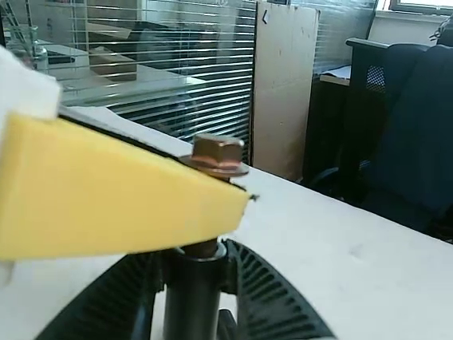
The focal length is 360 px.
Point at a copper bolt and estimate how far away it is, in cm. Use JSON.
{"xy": [216, 156], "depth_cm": 10.2}
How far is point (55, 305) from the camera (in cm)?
27.8
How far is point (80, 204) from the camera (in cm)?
6.8
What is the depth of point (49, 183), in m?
0.06
